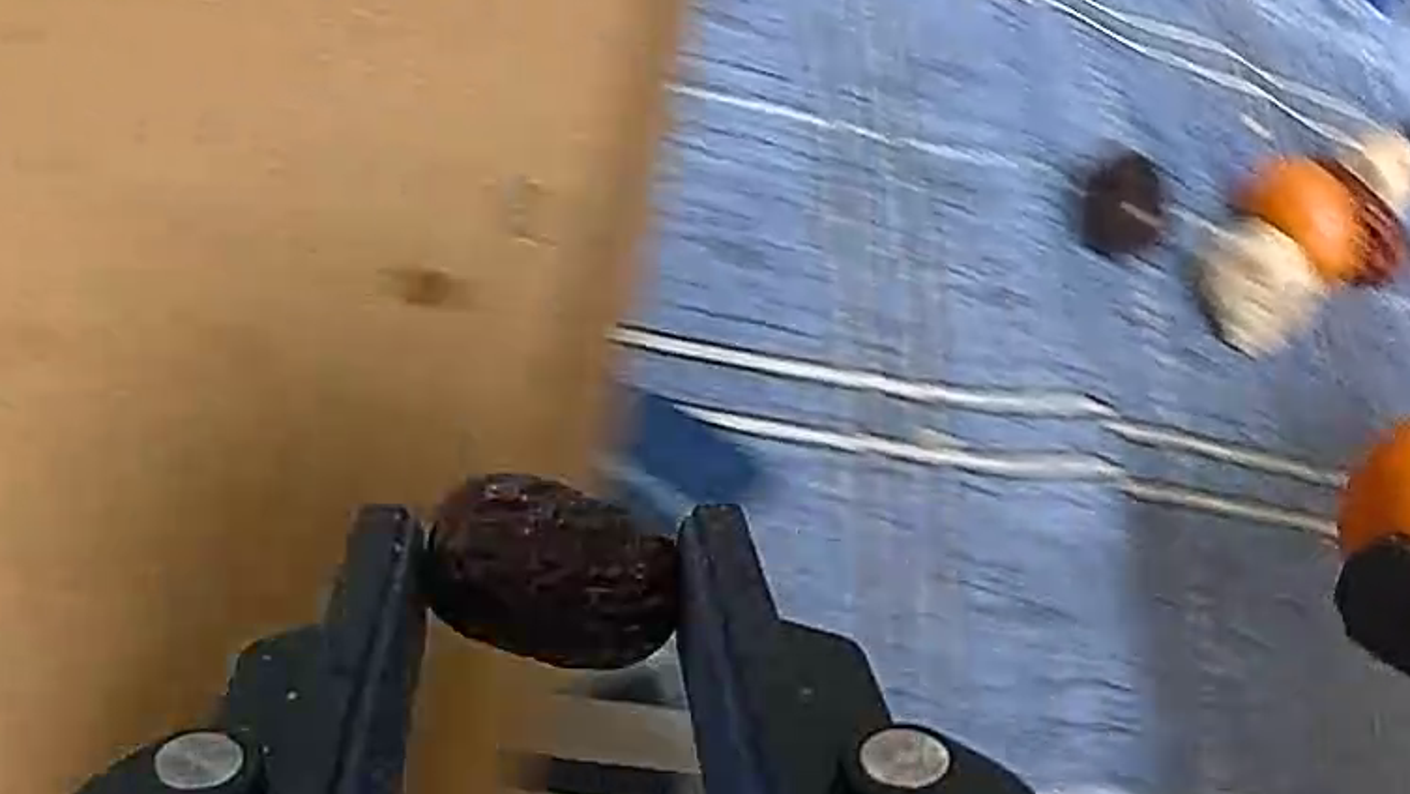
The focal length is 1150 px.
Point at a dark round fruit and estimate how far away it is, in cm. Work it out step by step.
Location: (540, 568)
Opposite edges: (530, 656), (580, 491)
Apparent span = √((580 − 530)² + (656 − 491)²) = 172 px
Physical span ≈ 1.8 cm
Distance from the camera = focal length × physical span / apparent span = 1150 × 1.8 / 172 = 12.0 cm
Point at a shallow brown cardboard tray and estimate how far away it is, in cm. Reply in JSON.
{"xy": [113, 154], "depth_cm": 21.4}
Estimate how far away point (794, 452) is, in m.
0.211
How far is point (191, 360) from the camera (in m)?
0.192
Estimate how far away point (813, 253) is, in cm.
24.1
